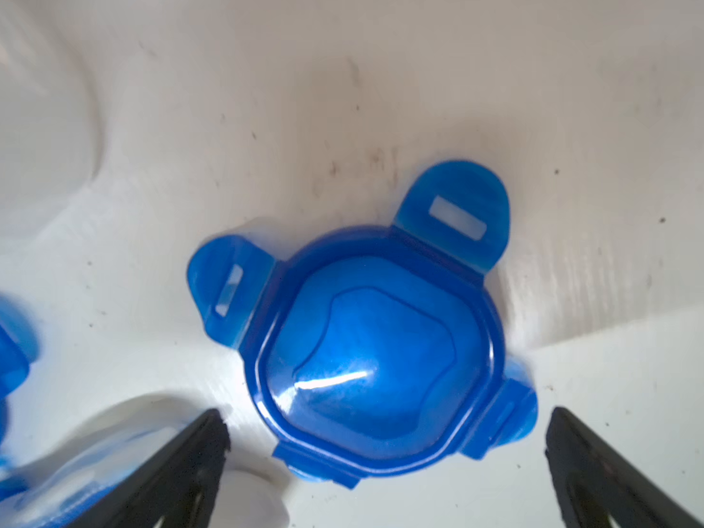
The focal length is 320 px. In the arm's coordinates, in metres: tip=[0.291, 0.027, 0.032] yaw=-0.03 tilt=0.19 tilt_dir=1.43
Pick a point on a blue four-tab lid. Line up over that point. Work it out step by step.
Blue four-tab lid: at (381, 352)
Going straight down, the gripper lands at: (382, 390)
Gap right in the picture ≈ 0.000 m
Gap up in the picture ≈ 0.013 m
Picture right, in the arm's axes = (cos(yaw), sin(yaw)) = (cos(-0.03), sin(-0.03)) = (1.000, -0.030)
Picture up, in the arm's axes = (-sin(yaw), cos(yaw)) = (0.030, 1.000)
Move = gap right × picture right + gap up × picture up = 0.000 × (1.000, -0.030) + 0.013 × (0.030, 1.000) = (0.000, 0.013) m
Goal = tip + move = (0.291, 0.027) + (0.000, 0.013) = (0.291, 0.040) m
Length of the move = √(0.000² + 0.013²) = 0.013 m
Lined up to begin with (within 0.02 m)? 0.013 < 0.02, so yes
